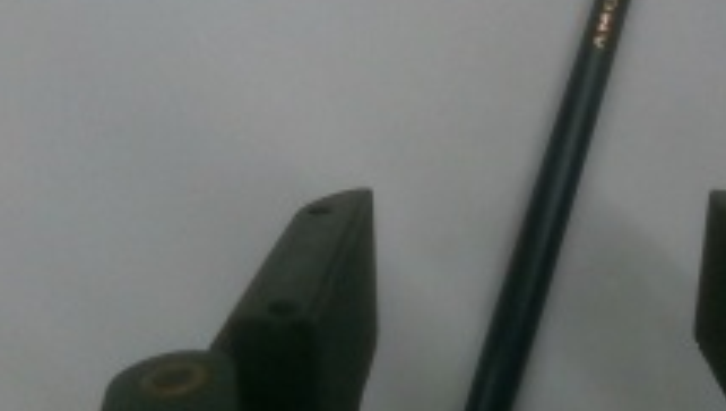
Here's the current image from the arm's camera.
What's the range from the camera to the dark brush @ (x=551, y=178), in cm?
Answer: About 13.0 centimetres.
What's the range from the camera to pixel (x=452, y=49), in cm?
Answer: About 13.6 centimetres.
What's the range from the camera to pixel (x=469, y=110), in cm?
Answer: About 13.5 centimetres.
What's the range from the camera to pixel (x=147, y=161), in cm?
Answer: About 14.5 centimetres.
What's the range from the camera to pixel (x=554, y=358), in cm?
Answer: About 13.1 centimetres.
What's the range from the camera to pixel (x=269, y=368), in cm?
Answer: About 7.1 centimetres.
